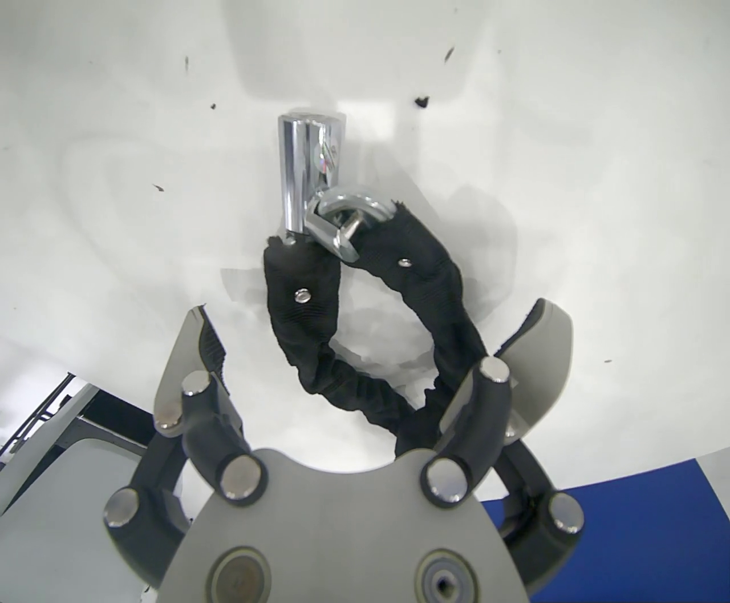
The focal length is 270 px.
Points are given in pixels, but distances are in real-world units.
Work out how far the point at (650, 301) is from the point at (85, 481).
I'd say 54.3 centimetres.
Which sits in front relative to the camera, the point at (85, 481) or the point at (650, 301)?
The point at (650, 301) is closer.
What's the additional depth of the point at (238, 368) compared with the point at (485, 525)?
My estimate is 13.3 centimetres.
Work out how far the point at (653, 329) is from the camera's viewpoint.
Depth: 12.7 centimetres.
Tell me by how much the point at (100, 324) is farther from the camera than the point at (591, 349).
Around 2.7 centimetres, I think.
